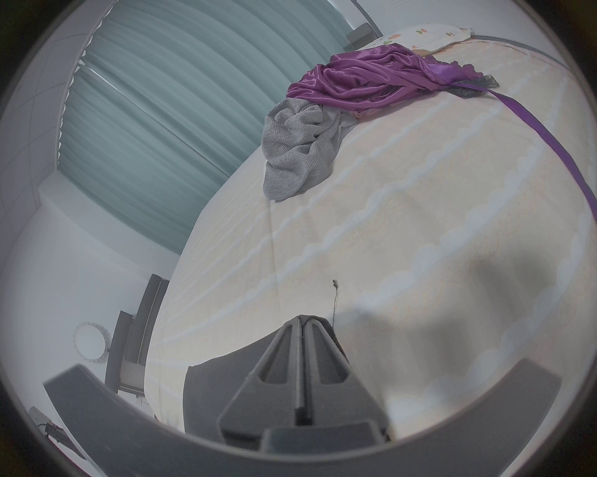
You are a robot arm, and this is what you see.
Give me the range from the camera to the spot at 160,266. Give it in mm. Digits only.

1864

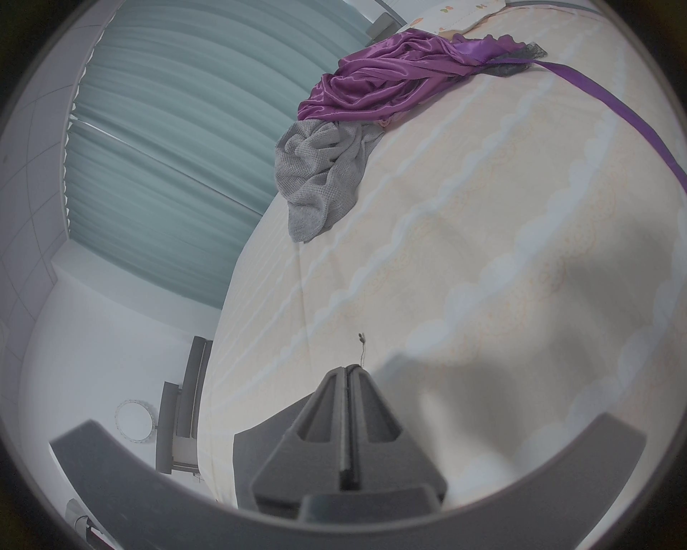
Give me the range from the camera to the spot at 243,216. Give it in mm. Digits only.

1479

